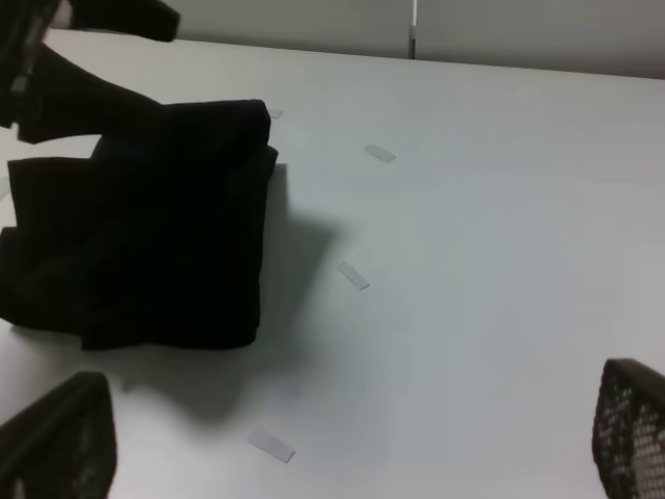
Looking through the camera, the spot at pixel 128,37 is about 29.8 inches away.
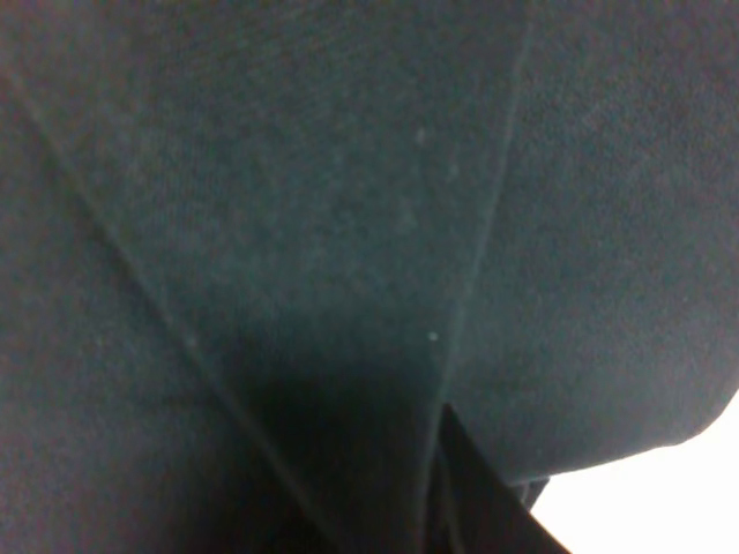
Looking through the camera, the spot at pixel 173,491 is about 4.2 inches away.
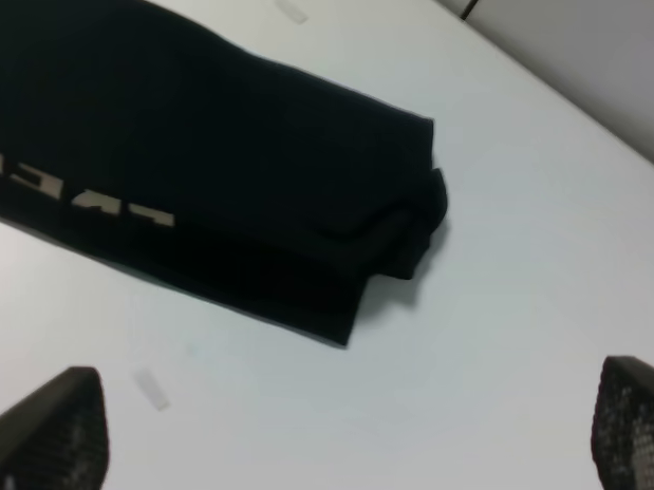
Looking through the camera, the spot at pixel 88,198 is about 17.2 inches away.
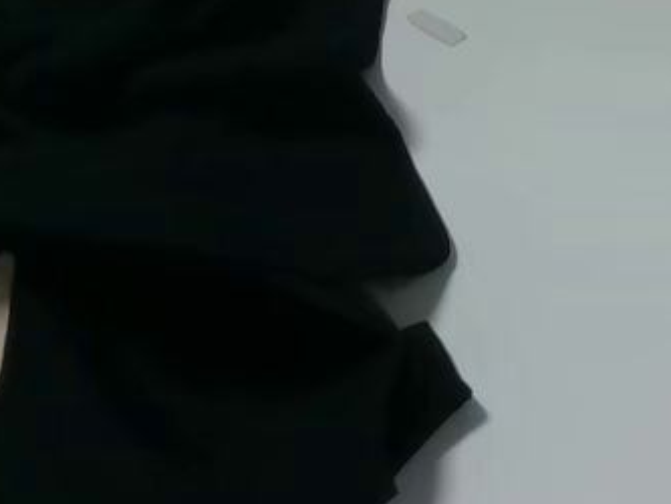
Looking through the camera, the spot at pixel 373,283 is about 19.2 inches away.
